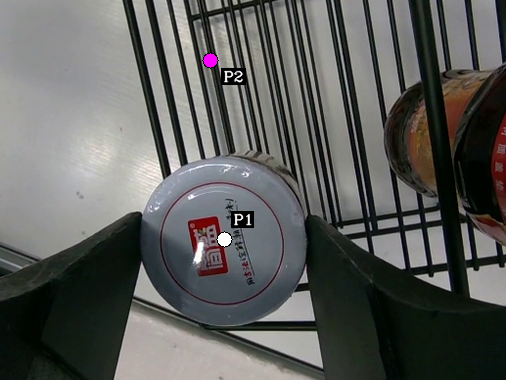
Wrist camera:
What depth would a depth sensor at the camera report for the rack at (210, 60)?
Estimated at 350mm.
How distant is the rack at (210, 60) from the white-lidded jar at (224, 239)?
Just about 248mm.
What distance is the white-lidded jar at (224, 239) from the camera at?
I'd estimate 138mm.
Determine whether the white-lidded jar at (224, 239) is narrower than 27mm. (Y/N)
N
